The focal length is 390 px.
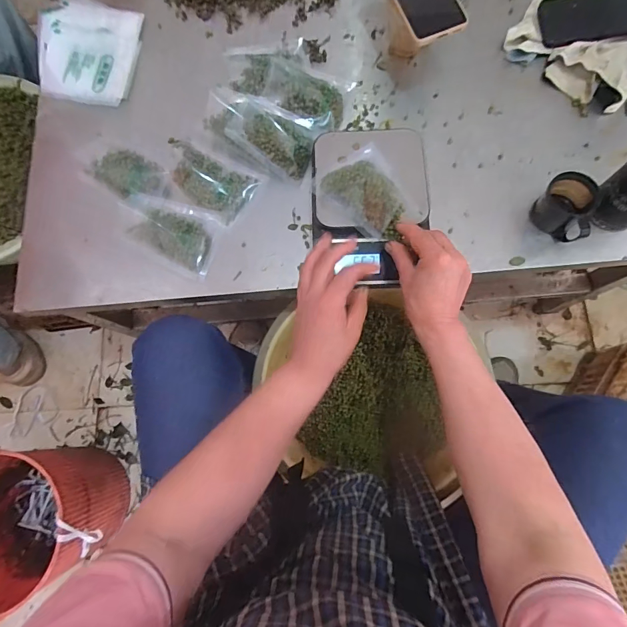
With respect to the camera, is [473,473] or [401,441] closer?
[473,473]

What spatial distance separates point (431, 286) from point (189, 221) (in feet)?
1.146

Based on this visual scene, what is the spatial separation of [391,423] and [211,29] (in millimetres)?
752

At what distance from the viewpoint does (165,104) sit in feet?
1.995

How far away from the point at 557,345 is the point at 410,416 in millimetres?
515

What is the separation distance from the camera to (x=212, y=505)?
0.346 m

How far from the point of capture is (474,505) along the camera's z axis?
342 mm

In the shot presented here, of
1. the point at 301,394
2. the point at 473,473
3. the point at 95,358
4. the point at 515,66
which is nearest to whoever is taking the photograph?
the point at 473,473

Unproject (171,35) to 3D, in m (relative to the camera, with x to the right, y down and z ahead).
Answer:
(-0.240, -0.472, 0.657)

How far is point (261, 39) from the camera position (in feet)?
2.135

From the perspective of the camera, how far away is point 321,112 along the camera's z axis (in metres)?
0.589

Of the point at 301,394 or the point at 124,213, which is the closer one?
the point at 301,394

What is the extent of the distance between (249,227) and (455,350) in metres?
0.326

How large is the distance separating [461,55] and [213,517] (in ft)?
2.401

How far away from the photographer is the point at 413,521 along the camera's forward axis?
494 millimetres

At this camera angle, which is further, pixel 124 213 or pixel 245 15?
pixel 245 15

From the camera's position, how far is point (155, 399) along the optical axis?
1.498 ft

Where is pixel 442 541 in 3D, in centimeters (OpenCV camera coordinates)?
(15.1, 26.8, 45.5)

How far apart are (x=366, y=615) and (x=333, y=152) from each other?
499mm

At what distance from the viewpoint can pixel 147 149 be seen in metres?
0.574

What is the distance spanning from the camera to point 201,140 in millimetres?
577

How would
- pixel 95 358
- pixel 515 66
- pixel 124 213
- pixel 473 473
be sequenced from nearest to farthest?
pixel 473 473 → pixel 124 213 → pixel 515 66 → pixel 95 358

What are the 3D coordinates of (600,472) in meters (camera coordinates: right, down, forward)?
(0.306, 0.169, 0.413)
